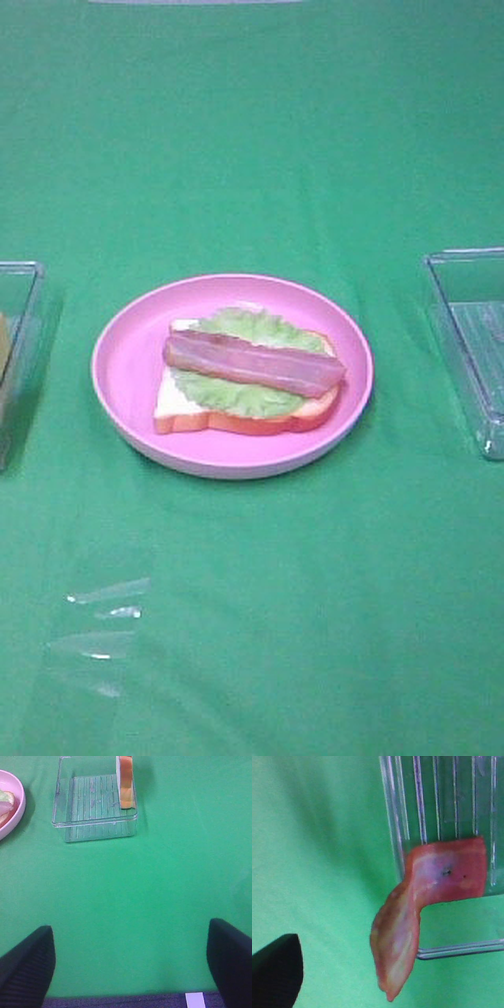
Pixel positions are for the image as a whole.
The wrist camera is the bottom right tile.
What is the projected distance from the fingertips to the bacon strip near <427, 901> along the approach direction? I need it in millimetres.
Something like 72 millimetres.
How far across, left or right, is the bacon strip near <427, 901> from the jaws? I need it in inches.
My estimate is 0.5 inches right.
